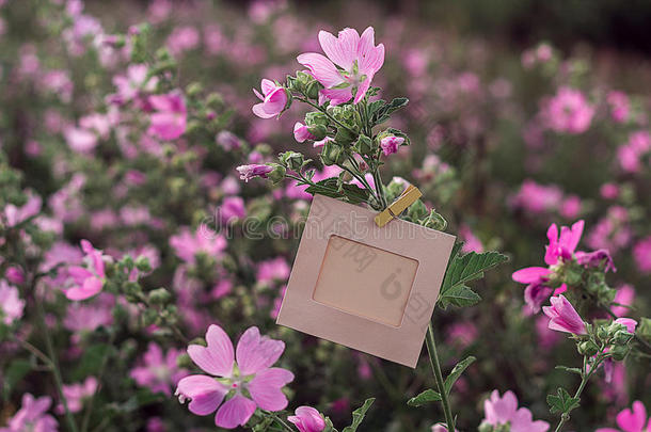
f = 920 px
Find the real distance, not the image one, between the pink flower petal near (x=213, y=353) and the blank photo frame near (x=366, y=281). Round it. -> My estimate is 11 centimetres.
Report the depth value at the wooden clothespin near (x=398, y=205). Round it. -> It's 59 centimetres away.
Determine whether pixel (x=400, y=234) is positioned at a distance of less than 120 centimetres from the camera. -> yes
